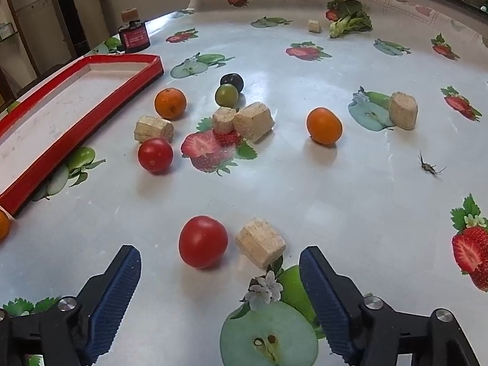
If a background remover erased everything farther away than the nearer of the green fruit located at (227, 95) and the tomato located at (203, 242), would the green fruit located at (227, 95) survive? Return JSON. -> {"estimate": "no"}
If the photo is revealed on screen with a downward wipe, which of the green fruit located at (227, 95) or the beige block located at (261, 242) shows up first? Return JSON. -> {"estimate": "the green fruit"}
